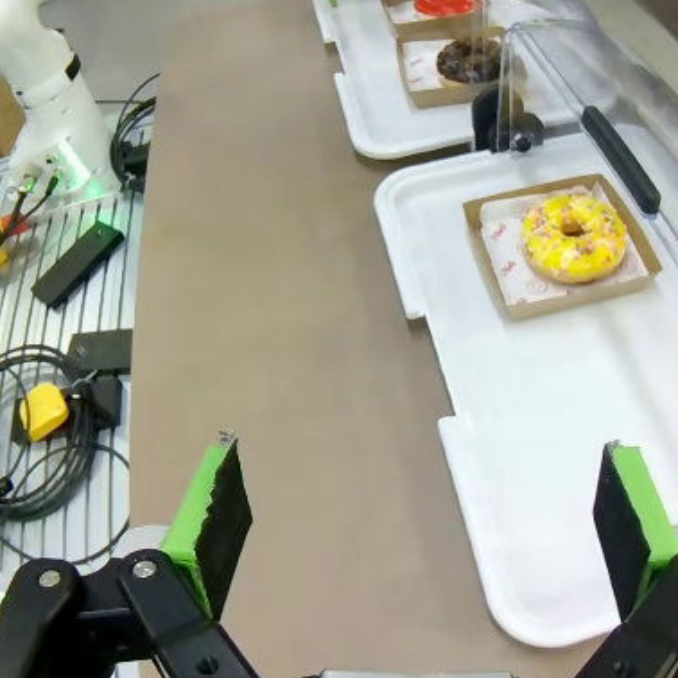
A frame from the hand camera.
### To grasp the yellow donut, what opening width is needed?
9.3 cm

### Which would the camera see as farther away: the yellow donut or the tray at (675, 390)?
The yellow donut

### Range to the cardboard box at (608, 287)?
53.1 cm

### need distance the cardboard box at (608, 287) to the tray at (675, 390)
10.4 cm

